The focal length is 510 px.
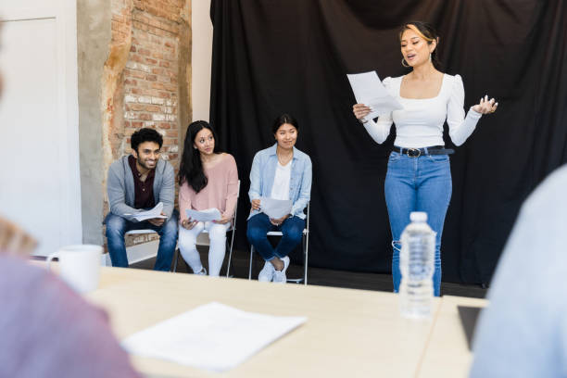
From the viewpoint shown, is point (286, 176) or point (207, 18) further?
point (207, 18)

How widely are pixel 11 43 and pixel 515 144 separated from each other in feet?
13.9

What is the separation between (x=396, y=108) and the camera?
2682mm

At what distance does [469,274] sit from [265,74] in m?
2.34

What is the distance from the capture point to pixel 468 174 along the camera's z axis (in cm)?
392

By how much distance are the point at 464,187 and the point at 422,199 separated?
1439 millimetres

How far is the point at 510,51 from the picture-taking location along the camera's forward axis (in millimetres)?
3738

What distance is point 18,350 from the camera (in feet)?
1.07

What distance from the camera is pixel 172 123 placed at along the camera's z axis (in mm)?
4797

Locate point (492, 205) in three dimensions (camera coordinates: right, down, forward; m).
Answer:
(1.59, 0.12, 3.89)

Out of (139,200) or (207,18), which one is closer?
(139,200)

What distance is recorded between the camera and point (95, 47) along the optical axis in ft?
13.1

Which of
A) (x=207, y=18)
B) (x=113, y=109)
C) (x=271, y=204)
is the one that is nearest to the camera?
(x=271, y=204)

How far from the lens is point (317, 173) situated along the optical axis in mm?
4320

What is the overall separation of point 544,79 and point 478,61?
469 mm

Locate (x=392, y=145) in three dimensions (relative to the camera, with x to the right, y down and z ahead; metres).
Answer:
(0.86, -0.34, 4.05)

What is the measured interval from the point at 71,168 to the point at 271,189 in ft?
5.61

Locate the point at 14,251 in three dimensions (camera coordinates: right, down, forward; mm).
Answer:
(-221, 51, 420)

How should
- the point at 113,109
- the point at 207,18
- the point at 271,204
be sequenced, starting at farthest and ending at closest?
the point at 207,18
the point at 113,109
the point at 271,204

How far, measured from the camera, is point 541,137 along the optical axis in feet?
12.2

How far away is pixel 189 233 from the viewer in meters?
3.54

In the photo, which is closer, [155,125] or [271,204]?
[271,204]

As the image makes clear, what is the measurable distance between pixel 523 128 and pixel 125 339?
353cm
